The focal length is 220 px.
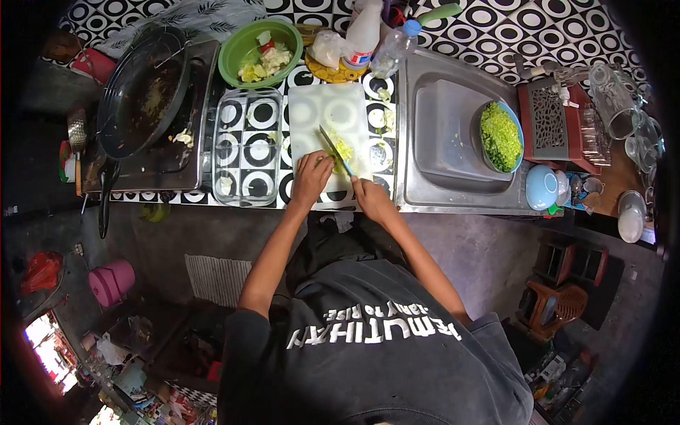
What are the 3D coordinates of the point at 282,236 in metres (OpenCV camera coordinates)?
(-0.112, 0.062, 0.426)

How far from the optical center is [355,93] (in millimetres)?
516

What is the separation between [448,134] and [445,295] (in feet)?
1.393

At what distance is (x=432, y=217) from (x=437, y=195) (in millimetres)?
980

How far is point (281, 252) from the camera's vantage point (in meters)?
0.415

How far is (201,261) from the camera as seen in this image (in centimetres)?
131.9

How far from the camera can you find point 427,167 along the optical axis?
1.997 ft

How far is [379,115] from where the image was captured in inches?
21.15

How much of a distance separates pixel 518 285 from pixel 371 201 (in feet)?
8.594

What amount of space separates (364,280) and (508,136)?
522 mm

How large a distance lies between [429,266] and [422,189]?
0.266 metres

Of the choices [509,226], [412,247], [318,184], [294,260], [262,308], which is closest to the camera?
[262,308]

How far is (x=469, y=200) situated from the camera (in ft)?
1.939

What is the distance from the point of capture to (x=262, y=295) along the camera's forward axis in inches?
13.89

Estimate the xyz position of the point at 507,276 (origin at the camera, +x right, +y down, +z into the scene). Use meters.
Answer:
(1.784, 0.751, 1.700)

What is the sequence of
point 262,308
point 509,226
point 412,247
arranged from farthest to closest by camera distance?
point 509,226
point 412,247
point 262,308

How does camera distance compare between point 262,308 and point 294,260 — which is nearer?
point 262,308

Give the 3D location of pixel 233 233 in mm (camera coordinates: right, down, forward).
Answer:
(-698, 182, 1319)

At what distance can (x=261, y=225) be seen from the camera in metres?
1.318

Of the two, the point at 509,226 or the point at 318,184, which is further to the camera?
the point at 509,226

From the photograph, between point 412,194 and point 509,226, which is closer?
point 412,194

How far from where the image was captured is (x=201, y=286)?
132.9 centimetres

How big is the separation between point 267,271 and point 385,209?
0.825ft
